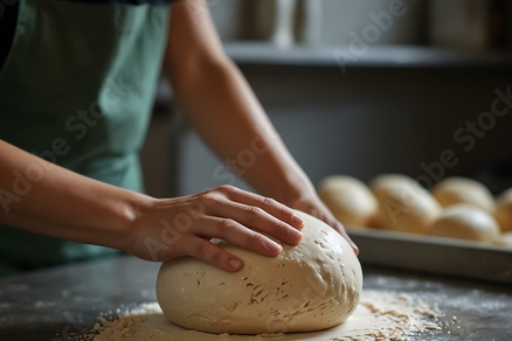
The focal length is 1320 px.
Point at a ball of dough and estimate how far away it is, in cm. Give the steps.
Pixel: (267, 287)
Opposite edges: (159, 301), (360, 273)
Size in the image = sqrt((360 - 159)^2 + (301 - 273)^2) = 203 px
Real size: about 21.0 cm
Depth = focal length * real size / size in the image = 1320 * 21.0 / 203 = 136.6 cm
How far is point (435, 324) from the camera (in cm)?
140.5
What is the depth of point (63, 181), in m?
1.37
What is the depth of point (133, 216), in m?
1.37
